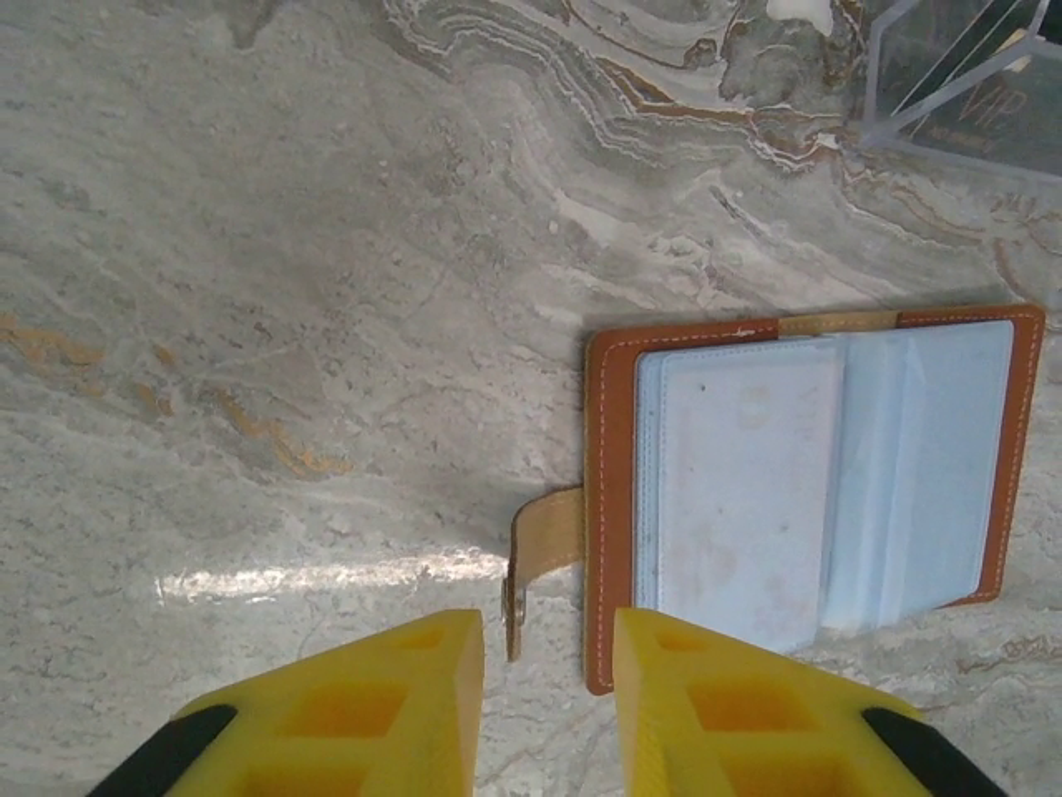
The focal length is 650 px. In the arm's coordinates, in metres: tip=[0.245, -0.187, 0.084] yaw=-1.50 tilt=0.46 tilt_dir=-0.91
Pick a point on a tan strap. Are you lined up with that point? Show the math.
Tan strap: pixel (548, 523)
Going straight down, the gripper lands at: (436, 490)
Offset right in the picture: about 0.028 m
Offset up in the picture: about -0.012 m
Picture right, in the arm's axes = (cos(yaw), sin(yaw)) = (cos(-1.50), sin(-1.50)) = (0.071, -0.997)
Picture up, in the arm's axes = (-sin(yaw), cos(yaw)) = (0.997, 0.071)
Move = offset right * picture right + offset up * picture up = 0.028 * (0.071, -0.997) + (-0.012) * (0.997, 0.071) = (-0.010, -0.029) m
New position = tip + move = (0.245, -0.187) + (-0.010, -0.029) = (0.235, -0.216) m
Distance to move = sqrt((-0.010)^2 + (-0.029)^2) = 0.031 m
Lined up (within 0.02 m)? 0.031 >= 0.02, so no
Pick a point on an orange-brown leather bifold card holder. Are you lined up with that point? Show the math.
Orange-brown leather bifold card holder: pixel (802, 474)
Going straight down, the gripper lands at: (436, 490)
Offset right in the picture: about 0.103 m
Offset up in the picture: about -0.005 m, after correcting for the viewing angle (in raw pixels, the point is above the landing spot)
Picture right, in the arm's axes = (cos(yaw), sin(yaw)) = (cos(-1.50), sin(-1.50)) = (0.071, -0.997)
Picture up, in the arm's axes = (-sin(yaw), cos(yaw)) = (0.997, 0.071)
Move = offset right * picture right + offset up * picture up = 0.103 * (0.071, -0.997) + (-0.005) * (0.997, 0.071) = (0.002, -0.103) m
New position = tip + move = (0.245, -0.187) + (0.002, -0.103) = (0.247, -0.290) m
Distance to move = sqrt(0.002^2 + (-0.103)^2) = 0.103 m
Lined up (within 0.02 m)? 0.103 >= 0.02, so no
